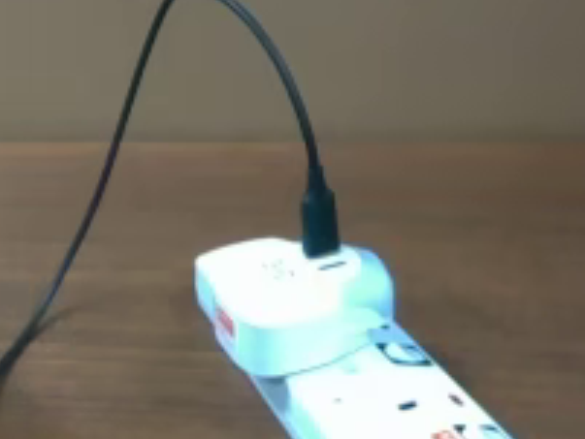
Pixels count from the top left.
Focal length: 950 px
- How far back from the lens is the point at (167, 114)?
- 64.2 cm
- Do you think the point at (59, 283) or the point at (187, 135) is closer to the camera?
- the point at (59, 283)
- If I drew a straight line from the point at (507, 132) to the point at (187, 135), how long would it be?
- 21.3 cm
